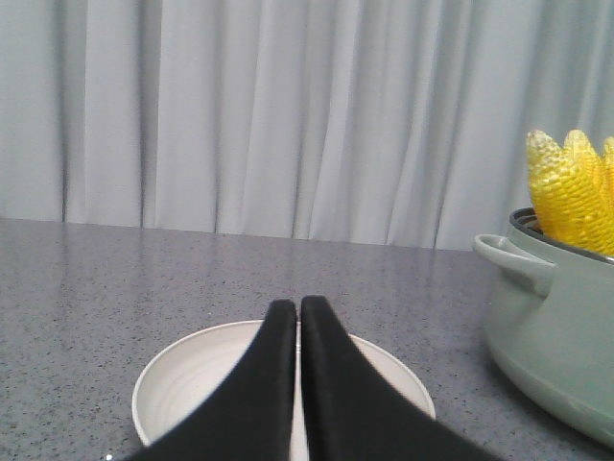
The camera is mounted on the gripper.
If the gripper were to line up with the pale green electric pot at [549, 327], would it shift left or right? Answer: Right
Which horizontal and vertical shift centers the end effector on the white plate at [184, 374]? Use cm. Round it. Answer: Left 8 cm, down 16 cm
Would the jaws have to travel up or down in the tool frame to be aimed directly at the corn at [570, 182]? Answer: Down
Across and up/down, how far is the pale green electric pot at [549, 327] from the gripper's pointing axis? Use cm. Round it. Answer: Right 18 cm, down 12 cm
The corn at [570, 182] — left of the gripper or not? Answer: Nope
